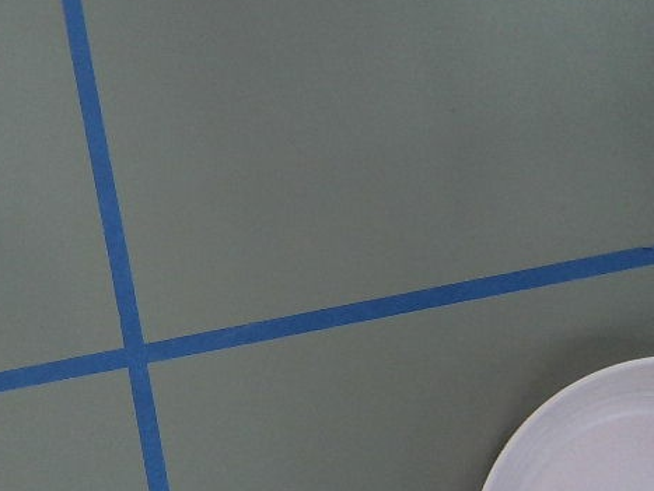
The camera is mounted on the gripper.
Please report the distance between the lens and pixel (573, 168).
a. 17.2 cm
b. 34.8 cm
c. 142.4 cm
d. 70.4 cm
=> b. 34.8 cm
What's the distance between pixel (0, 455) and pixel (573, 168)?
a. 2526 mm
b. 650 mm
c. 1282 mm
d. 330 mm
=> d. 330 mm
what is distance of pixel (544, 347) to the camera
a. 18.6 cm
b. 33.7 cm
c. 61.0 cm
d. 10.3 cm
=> b. 33.7 cm
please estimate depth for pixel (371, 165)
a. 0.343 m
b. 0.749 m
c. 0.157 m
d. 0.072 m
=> a. 0.343 m
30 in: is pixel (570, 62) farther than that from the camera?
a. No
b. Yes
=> a. No
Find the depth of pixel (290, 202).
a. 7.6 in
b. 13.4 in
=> b. 13.4 in
